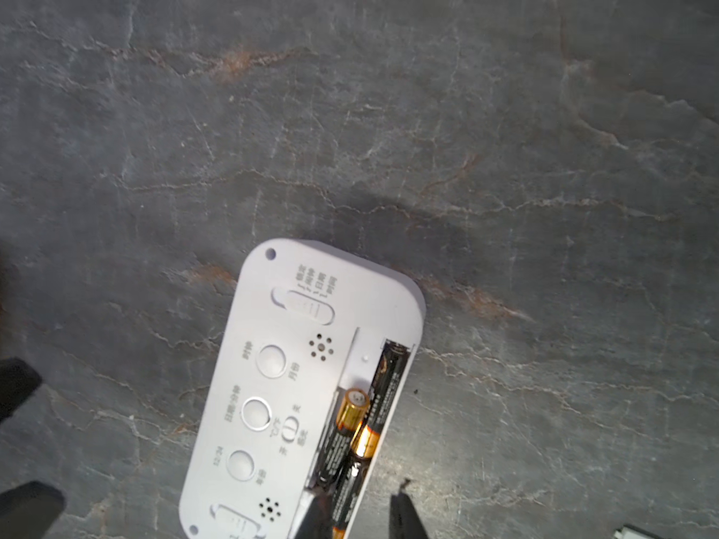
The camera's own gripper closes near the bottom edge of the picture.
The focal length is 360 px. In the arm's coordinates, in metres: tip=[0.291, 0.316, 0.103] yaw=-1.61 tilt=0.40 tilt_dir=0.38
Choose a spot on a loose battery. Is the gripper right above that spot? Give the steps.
Loose battery: at (345, 432)
Going straight down, the gripper lands at: (379, 438)
Offset right in the image ≈ -0.013 m
Offset up in the image ≈ 0.002 m
Image right, in the arm's axes = (cos(yaw), sin(yaw)) = (cos(-1.61), sin(-1.61)) = (-0.039, -0.999)
Image up, in the arm's axes = (-sin(yaw), cos(yaw)) = (0.999, -0.039)
Move = offset right · image right + offset up · image up = -0.013 · (-0.039, -0.999) + 0.002 · (0.999, -0.039) = (0.003, 0.013) m
New position = tip + move = (0.291, 0.316) + (0.003, 0.013) = (0.294, 0.329) m
Distance to move = √(0.003² + 0.013²) = 0.013 m
Lined up (within 0.02 m)? 0.013 < 0.02, so yes
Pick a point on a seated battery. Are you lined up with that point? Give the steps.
Seated battery: at (389, 373)
Going straight down, the gripper lands at: (379, 438)
Offset right in the image ≈ 0.004 m
Offset up in the image ≈ 0.025 m
Image right, in the arm's axes = (cos(yaw), sin(yaw)) = (cos(-1.61), sin(-1.61)) = (-0.039, -0.999)
Image up, in the arm's axes = (-sin(yaw), cos(yaw)) = (0.999, -0.039)
Move = offset right · image right + offset up · image up = 0.004 · (-0.039, -0.999) + 0.025 · (0.999, -0.039) = (0.025, -0.005) m
New position = tip + move = (0.291, 0.316) + (0.025, -0.005) = (0.316, 0.311) m
Distance to move = √(0.025² + (-0.005)²) = 0.025 m
Lined up (within 0.02 m)? 0.025 ≥ 0.02, so no
